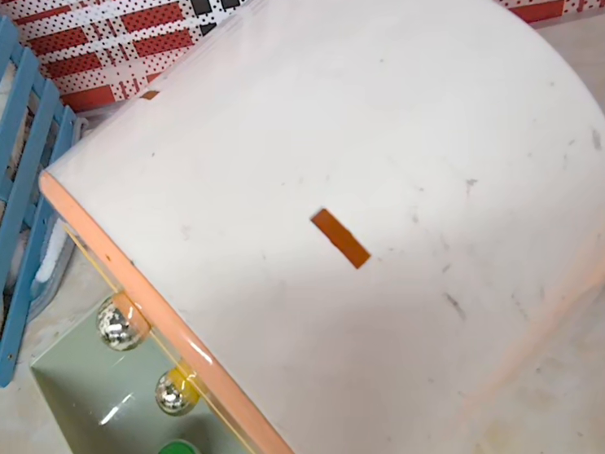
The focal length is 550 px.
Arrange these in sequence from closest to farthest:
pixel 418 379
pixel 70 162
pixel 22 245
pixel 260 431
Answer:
pixel 260 431 < pixel 418 379 < pixel 70 162 < pixel 22 245

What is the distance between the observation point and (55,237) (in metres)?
0.502

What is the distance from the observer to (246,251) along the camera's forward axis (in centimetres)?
18.6

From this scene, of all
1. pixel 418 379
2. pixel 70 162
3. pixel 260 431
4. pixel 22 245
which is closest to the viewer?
pixel 260 431

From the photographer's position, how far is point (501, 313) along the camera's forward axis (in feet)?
0.707

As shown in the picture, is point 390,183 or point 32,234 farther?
point 32,234

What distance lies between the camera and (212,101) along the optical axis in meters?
0.221

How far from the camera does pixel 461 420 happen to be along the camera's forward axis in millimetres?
219

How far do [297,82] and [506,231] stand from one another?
91mm

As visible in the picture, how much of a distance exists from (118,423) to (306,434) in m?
0.288

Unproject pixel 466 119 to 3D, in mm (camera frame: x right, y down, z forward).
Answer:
(56, -36, 215)

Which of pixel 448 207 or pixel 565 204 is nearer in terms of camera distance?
pixel 448 207

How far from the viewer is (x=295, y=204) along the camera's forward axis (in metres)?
0.194

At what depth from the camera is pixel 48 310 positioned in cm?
47.9

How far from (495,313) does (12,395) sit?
40.7 cm

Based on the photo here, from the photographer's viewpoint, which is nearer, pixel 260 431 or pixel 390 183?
pixel 260 431

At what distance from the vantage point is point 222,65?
23.4 cm

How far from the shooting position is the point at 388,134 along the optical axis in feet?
0.684

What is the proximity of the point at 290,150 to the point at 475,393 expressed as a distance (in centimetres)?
10.8

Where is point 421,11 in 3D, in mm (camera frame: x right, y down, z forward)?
(44, -79, 233)

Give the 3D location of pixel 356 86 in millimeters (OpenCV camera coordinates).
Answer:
(18, -49, 217)

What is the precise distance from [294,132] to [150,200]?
0.058m

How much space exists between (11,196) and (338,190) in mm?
396
